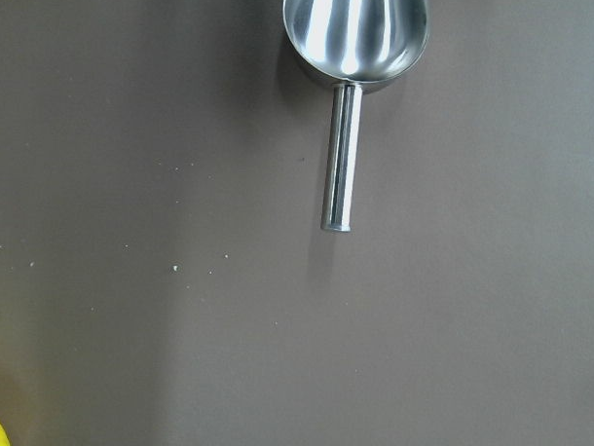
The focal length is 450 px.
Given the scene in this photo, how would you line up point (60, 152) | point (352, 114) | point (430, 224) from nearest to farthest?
point (352, 114)
point (60, 152)
point (430, 224)

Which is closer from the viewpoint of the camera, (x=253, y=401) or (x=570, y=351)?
(x=253, y=401)

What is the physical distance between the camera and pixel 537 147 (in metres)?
0.350

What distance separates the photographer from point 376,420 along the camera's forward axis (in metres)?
0.342

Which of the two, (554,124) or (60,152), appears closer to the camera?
(60,152)

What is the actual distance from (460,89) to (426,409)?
9.68 inches

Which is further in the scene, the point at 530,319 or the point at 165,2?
the point at 530,319

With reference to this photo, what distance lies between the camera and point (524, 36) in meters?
0.346

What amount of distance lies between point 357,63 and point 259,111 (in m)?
0.077

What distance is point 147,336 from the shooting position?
323 mm

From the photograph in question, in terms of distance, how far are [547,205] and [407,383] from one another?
175 millimetres

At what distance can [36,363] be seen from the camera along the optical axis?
0.315m

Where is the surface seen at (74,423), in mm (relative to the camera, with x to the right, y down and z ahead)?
(-158, 142, 319)

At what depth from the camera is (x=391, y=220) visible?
33.9 centimetres

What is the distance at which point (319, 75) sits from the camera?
290 mm

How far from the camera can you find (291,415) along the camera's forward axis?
0.335m

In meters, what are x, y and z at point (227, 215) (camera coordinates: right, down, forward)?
(-0.051, -0.005, 0.326)

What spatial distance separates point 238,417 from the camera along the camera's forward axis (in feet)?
1.086

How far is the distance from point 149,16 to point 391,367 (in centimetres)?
31.2

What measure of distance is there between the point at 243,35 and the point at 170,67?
0.057 metres

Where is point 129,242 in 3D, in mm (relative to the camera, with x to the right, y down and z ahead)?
(-119, 14, 319)

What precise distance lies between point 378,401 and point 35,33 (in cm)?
36.2

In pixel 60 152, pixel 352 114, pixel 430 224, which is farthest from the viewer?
pixel 430 224
